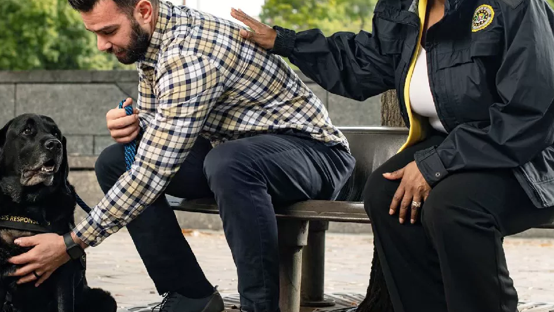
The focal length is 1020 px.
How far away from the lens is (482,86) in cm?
351

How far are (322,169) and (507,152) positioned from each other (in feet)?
3.11

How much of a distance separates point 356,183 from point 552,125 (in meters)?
1.29

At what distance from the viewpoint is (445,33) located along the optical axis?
3.60 meters

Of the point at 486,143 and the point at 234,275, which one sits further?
the point at 234,275

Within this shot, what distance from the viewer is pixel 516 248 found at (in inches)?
405

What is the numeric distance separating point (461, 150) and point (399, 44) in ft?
2.56

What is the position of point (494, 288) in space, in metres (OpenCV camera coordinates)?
(0.70, 0.42, 3.32)

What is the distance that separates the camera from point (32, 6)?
43969 mm

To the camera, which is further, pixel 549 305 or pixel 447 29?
pixel 549 305

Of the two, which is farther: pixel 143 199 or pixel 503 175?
pixel 143 199

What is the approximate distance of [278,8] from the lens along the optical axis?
5666cm

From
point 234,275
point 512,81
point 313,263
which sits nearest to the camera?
point 512,81

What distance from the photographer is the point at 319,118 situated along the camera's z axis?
4248 millimetres

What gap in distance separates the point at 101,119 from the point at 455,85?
370 inches

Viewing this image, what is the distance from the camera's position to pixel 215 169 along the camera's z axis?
3780mm

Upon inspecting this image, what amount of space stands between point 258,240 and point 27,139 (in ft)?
3.31

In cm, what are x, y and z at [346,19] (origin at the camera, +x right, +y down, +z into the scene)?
(440, -859, 6459)

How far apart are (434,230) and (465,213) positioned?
0.39ft

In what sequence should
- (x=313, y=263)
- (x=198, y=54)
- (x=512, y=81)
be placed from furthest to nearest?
(x=313, y=263) > (x=198, y=54) > (x=512, y=81)

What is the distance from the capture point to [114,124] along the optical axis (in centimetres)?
420

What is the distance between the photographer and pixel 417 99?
12.4ft

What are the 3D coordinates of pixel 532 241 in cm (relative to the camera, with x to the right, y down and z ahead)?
(272, 91, 1103)
